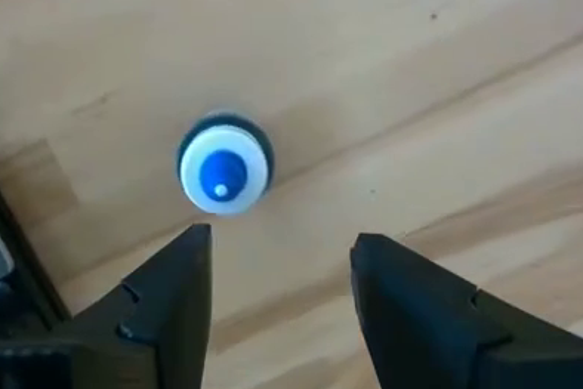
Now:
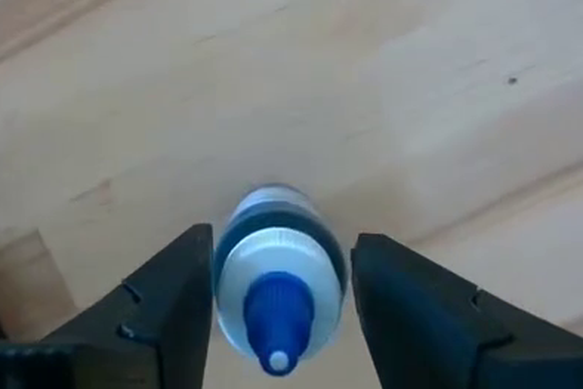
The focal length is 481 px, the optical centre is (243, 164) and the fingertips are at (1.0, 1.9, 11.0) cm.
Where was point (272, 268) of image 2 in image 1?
[221, 147]
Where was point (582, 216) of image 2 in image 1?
[479, 127]
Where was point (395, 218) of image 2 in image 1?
[330, 130]
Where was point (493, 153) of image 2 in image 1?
[413, 76]
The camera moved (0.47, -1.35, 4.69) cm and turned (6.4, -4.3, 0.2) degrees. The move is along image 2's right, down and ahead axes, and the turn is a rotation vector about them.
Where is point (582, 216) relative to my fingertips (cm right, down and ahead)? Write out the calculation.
Same point in image 1: (479, 127)
Lens distortion: small
With the camera's turn undone = (479, 127) rotated by (-6.4, 4.3, -0.2) degrees = (525, 179)
Shift in x = 525 − 582 = -57 px
Pixels from centre = 525 − 243 = 282 px
Depth = (focal length × move right − pixels from centre × move ahead) ÷ shift = (481 × 0.47 − 282 × 4.69) ÷ (-57) = (226.07 − 1322.58) ÷ (-57) = -1096.51 ÷ (-57) = 19.2 cm
Right of the camera = (x − centre x) × depth ÷ focal length = (582 − 243) × 19.2 ÷ 481 = 13.5 cm
Down from the camera = (y − centre y) × depth ÷ focal length = (216 − 164) × 19.2 ÷ 481 = 2.1 cm
Offset = (right, down, depth) − fingertips = (13.5, 2.1, 19.2) − (1.0, 1.9, 11.0) = (12.5, 0.2, 8.2) cm
Between the fingers? no
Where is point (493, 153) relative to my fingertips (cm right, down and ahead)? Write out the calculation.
Same point in image 1: (413, 76)
Lens distortion: small
With the camera's turn undone = (413, 76) rotated by (-6.4, 4.3, -0.2) degrees = (452, 128)
Shift in x = 452 − 493 = -41 px
Pixels from centre = 452 − 243 = 209 px
Depth = (focal length × move right − pixels from centre × move ahead) ÷ shift = (481 × 0.47 − 209 × 4.69) ÷ (-41) = (226.07 − 980.21) ÷ (-41) = -754.14 ÷ (-41) = 18.4 cm
Right of the camera = (x − centre x) × depth ÷ focal length = (493 − 243) × 18.4 ÷ 481 = 9.6 cm
Down from the camera = (y − centre y) × depth ÷ focal length = (153 − 164) × 18.4 ÷ 481 = -0.4 cm
Offset = (right, down, depth) − fingertips = (9.6, -0.4, 18.4) − (1.0, 1.9, 11.0) = (8.6, -2.3, 7.4) cm
Between the fingers? no
